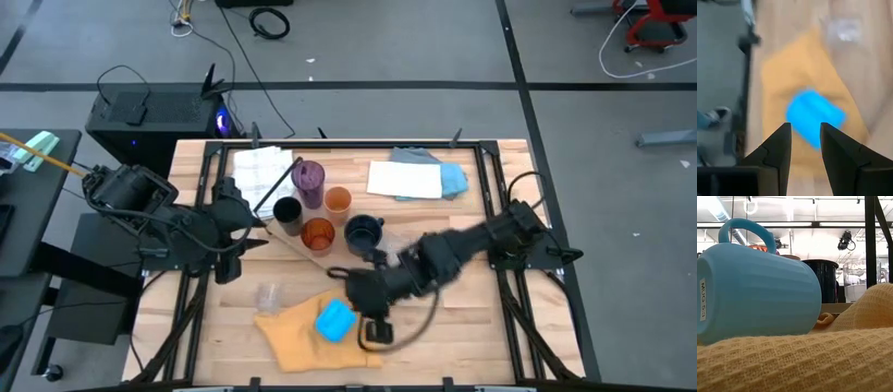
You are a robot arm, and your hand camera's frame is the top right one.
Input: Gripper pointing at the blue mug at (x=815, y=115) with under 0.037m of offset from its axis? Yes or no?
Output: No.
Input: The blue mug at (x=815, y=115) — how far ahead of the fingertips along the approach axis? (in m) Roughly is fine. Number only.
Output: 0.17
